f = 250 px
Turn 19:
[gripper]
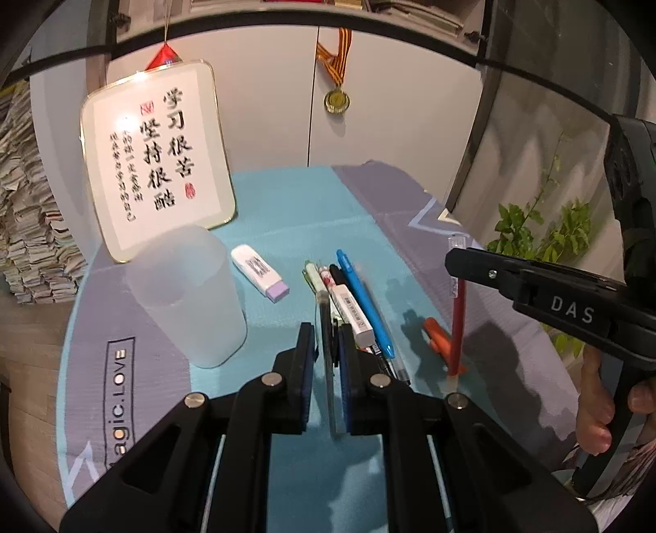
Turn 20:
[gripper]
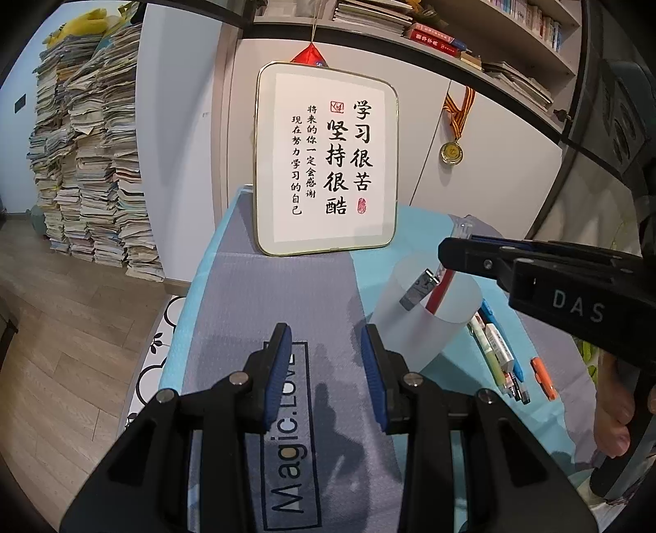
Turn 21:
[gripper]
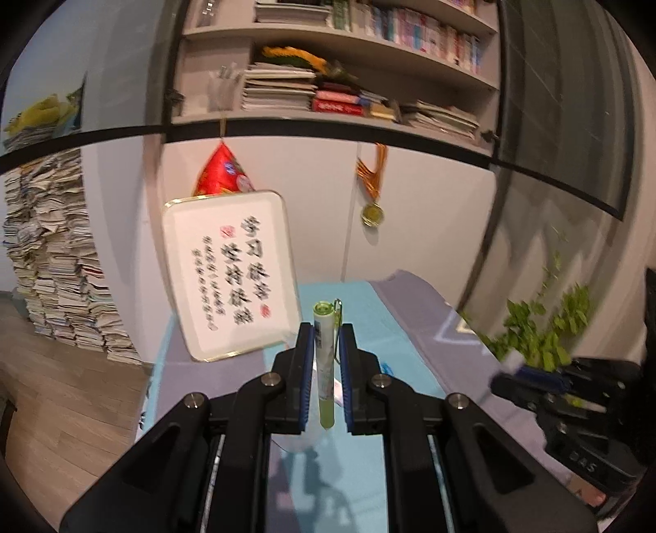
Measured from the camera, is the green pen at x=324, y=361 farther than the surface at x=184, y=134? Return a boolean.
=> false
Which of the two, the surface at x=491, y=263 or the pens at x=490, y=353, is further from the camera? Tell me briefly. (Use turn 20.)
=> Farther: the pens at x=490, y=353
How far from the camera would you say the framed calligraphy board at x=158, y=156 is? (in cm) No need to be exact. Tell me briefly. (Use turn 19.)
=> I'd say 24 cm.
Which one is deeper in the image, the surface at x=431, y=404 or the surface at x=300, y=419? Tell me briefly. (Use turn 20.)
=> The more distant is the surface at x=300, y=419.
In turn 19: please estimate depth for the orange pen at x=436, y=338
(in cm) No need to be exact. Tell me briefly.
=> About 21 cm from the camera.
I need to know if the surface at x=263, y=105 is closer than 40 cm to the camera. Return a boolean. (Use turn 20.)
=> true
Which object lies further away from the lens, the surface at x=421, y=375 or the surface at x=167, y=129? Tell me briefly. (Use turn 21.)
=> My answer is the surface at x=167, y=129.
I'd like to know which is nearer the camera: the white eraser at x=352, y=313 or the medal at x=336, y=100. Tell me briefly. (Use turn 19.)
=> The white eraser sits closer.
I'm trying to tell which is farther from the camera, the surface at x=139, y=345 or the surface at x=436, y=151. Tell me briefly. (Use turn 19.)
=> The surface at x=436, y=151 is more distant.
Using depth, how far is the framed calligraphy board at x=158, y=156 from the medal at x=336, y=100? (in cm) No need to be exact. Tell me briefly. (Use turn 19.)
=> The distance is about 44 cm.
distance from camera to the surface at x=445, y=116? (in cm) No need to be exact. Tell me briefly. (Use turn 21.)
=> That's 69 cm.
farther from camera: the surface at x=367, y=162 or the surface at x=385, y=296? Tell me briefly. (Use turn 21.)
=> The farther one is the surface at x=367, y=162.
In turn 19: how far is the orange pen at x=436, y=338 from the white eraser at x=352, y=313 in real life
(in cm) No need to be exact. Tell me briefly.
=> 8 cm
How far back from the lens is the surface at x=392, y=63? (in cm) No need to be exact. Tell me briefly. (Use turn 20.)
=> About 42 cm from the camera.
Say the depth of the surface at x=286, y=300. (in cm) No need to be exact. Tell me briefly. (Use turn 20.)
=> I'd say 25 cm.
